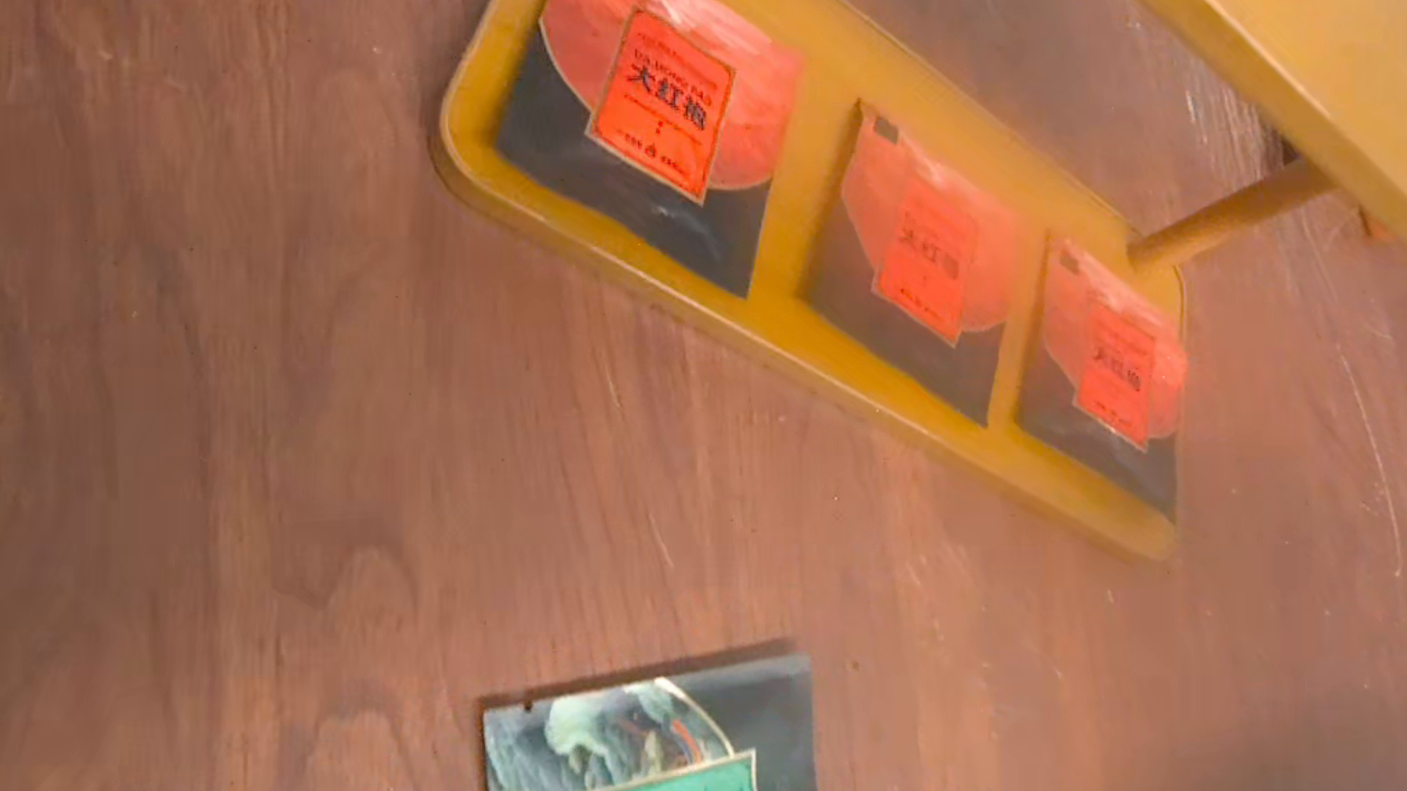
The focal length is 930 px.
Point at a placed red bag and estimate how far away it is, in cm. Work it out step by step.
Position in the image: (652, 95)
Opposite edges: (538, 28), (775, 165)
Span in the image = √((775 − 538)² + (165 − 28)²) = 274 px
Physical span ≈ 7.9 cm
Depth = focal length × physical span ÷ span in the image = 930 × 7.9 ÷ 274 = 26.8 cm
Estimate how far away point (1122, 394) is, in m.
0.357
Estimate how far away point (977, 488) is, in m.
0.326
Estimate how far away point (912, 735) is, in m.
0.283
